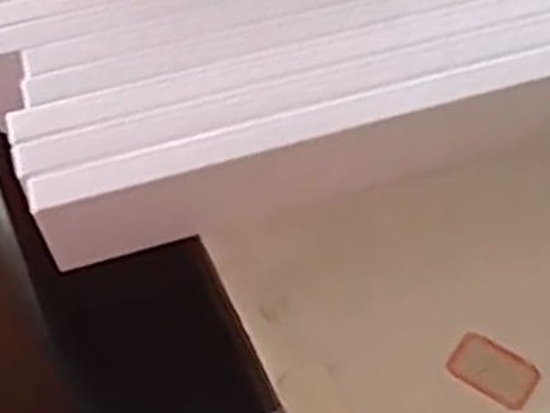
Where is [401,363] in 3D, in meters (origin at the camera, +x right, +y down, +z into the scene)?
(0.054, 0.067, 0.403)

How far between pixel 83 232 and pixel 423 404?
16.2 cm

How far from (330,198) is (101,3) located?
14.5cm

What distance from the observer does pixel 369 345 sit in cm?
40.8

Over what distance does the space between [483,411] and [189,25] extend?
220 millimetres

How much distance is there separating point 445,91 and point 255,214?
0.339 feet

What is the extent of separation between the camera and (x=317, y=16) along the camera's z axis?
0.449 meters

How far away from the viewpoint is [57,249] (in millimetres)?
419

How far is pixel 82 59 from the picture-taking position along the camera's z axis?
0.446 meters

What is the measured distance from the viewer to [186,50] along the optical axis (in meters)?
0.441

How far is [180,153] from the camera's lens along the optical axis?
0.410m

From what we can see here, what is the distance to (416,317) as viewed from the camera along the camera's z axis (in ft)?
1.362

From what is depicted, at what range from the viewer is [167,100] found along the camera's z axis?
428 mm

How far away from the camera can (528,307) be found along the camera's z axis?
41.7cm

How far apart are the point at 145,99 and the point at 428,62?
129mm

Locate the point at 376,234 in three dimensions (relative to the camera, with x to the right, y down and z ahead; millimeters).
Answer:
(47, 13, 436)

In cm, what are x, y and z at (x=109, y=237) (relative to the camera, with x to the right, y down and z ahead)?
(-7.3, 1.4, 43.2)

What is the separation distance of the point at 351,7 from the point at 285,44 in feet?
0.129
